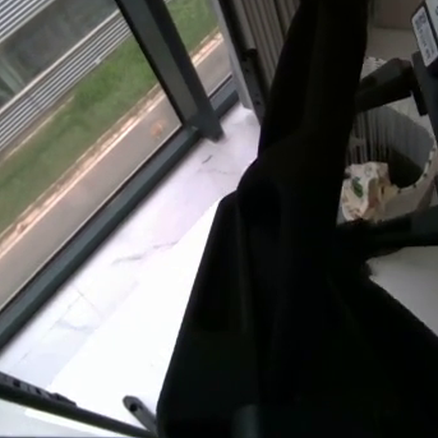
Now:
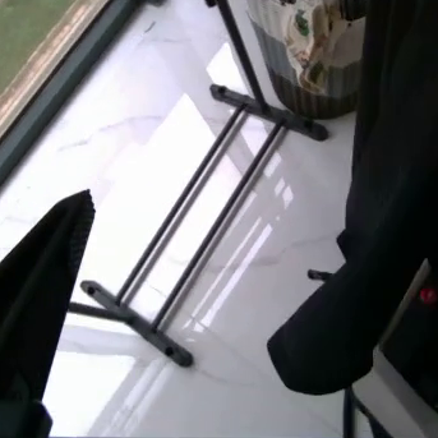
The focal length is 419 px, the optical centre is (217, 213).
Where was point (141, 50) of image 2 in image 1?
[197, 177]
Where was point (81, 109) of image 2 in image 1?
[136, 224]
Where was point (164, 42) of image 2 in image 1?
[217, 173]
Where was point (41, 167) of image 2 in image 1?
[94, 274]
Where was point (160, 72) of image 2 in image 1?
[209, 197]
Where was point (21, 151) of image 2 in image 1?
[77, 257]
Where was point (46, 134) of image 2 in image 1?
[102, 244]
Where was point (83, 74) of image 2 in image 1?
[141, 193]
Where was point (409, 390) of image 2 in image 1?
out of view
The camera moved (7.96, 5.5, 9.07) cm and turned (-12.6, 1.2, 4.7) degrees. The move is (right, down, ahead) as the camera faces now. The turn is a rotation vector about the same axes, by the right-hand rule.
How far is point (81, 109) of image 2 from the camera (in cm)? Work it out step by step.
In image 1: (136, 224)
Lens distortion: small
Without the rotation = (136, 224) rotated by (12.6, -1.2, -4.7) degrees = (123, 138)
Shift in x = 123 - 81 = 42 px
Pixels from centre = 123 - 217 = -94 px
Depth = (focal length × move right - pixels from centre × move ahead) / shift = (419 × 7.96 - (-94) × 9.07) / 42 = (3335.24 - (-852.58)) / 42 = 4187.82 / 42 = 99.7 cm
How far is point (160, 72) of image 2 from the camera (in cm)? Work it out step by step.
In image 1: (209, 197)
Lens distortion: small
Without the rotation = (209, 197) rotated by (12.6, -1.2, -4.7) degrees = (195, 104)
Shift in x = 195 - 160 = 35 px
Pixels from centre = 195 - 217 = -22 px
Depth = (focal length × move right - pixels from centre × move ahead) / shift = (419 × 7.96 - (-22) × 9.07) / 35 = (3335.24 - (-199.54)) / 35 = 3534.78 / 35 = 101.0 cm
